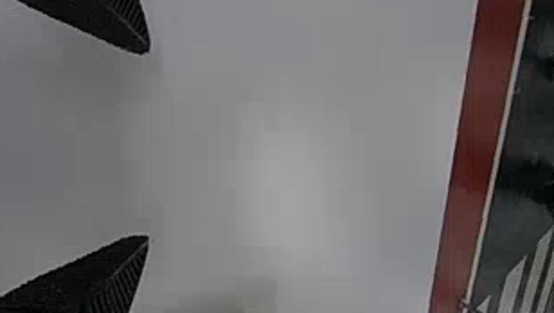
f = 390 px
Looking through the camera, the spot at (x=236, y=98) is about 272 mm away.
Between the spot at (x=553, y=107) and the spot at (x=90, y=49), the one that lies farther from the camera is the spot at (x=553, y=107).
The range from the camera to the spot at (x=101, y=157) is 227 mm.
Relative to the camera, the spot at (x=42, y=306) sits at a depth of 126 mm.
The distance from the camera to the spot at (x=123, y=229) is 249 mm.
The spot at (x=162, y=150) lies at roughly 249 mm from the camera.
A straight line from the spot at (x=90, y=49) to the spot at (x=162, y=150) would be 72 mm long.
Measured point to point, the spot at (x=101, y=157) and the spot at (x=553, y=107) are 4147 mm apart.
